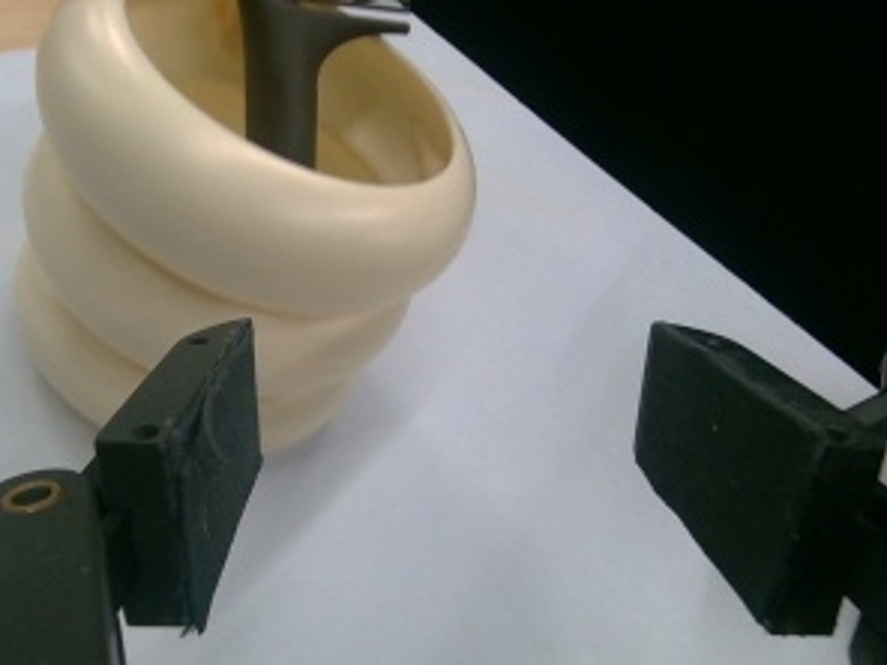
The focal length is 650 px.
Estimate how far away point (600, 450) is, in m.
0.275
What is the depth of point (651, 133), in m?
1.008
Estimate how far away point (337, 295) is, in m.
0.137
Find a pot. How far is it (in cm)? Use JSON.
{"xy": [214, 256], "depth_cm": 12.4}
